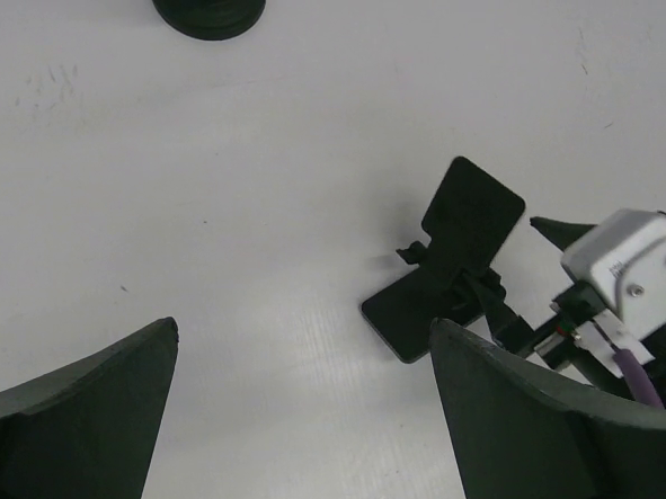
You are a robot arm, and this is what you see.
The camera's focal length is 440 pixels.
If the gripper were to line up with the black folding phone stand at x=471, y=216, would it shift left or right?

right

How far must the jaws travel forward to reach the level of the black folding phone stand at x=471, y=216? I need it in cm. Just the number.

15.5

